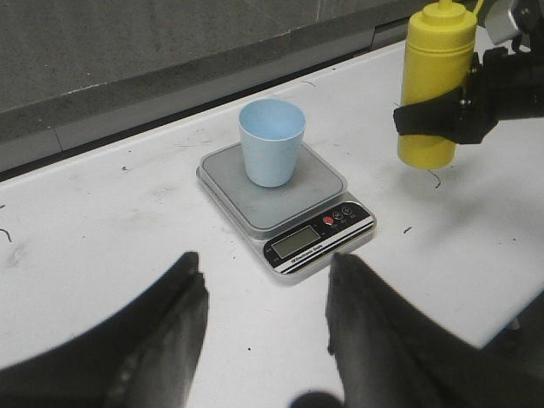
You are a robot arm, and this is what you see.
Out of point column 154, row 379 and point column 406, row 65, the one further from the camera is point column 406, row 65.
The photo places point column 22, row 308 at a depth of 16.9 inches.
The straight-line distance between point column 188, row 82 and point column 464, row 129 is 15.4 inches.
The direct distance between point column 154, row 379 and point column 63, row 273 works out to 17.0 inches.
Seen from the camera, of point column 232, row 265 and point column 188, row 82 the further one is point column 188, row 82.
